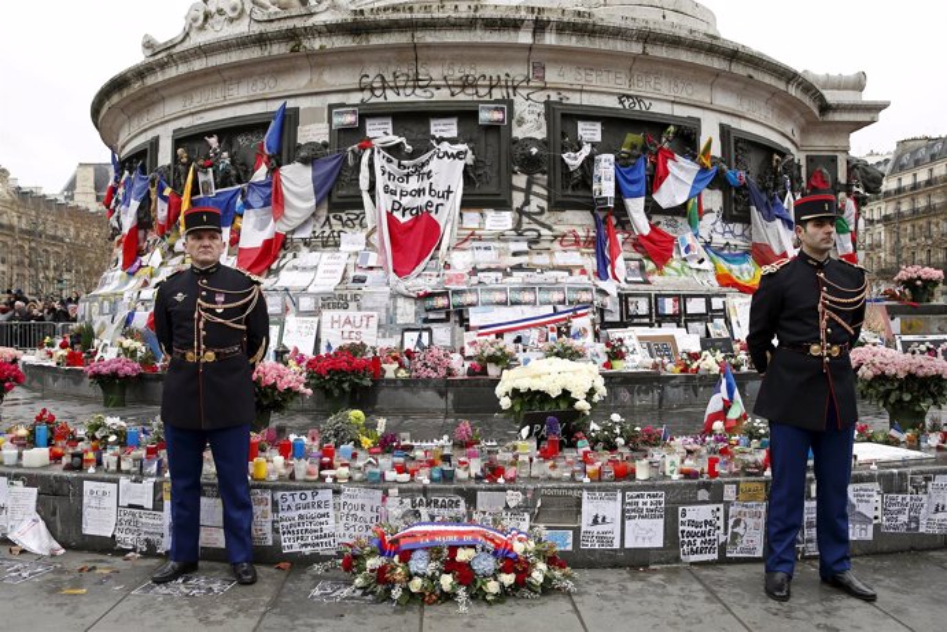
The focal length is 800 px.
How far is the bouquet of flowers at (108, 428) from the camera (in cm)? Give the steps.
Endpoints: (85, 429), (127, 429)
Actual span ≈ 35.3 cm
Apparent span = 127 - 85 = 42 px
Depth = focal length * actual span / apparent span = 800 * 35.3 / 42 = 672.4 cm
